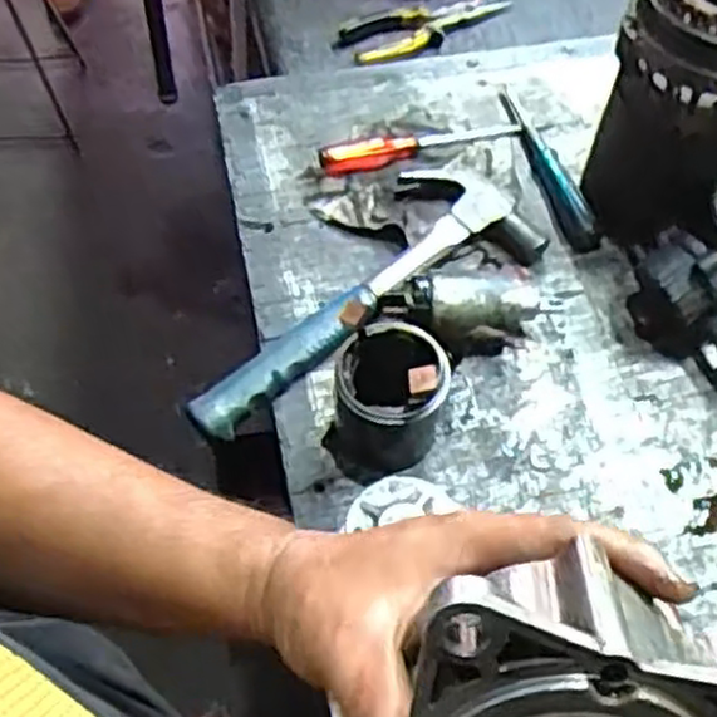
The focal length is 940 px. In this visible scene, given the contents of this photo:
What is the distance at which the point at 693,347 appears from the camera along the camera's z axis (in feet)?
2.502

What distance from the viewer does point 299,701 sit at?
1.389 m

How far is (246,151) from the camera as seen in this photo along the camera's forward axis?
86.2 centimetres

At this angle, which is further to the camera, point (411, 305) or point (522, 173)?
point (522, 173)

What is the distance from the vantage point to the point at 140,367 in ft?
5.875

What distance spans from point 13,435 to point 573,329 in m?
0.490

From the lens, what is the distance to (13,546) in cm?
42.0

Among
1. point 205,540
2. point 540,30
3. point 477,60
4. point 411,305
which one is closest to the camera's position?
point 205,540

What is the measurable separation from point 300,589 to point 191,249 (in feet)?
5.095

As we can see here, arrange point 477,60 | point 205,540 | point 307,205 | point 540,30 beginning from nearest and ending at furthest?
point 205,540 → point 307,205 → point 477,60 → point 540,30

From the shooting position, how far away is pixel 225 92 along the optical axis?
0.896 metres

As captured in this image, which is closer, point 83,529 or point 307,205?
point 83,529

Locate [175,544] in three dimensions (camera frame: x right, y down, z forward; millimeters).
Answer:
(-78, 79, 398)

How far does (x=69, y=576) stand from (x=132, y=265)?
1497 millimetres

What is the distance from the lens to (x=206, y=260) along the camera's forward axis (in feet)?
6.063

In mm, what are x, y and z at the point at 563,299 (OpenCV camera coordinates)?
(173, -50, 794)

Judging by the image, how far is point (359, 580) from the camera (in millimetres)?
357

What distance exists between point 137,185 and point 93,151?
0.112 metres

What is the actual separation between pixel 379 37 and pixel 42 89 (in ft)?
3.848

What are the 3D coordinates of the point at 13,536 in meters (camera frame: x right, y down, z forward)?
(-0.154, 0.079, 0.417)

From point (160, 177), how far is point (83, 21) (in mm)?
380

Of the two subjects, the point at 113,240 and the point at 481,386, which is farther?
the point at 113,240

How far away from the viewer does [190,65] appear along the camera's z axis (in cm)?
203.9
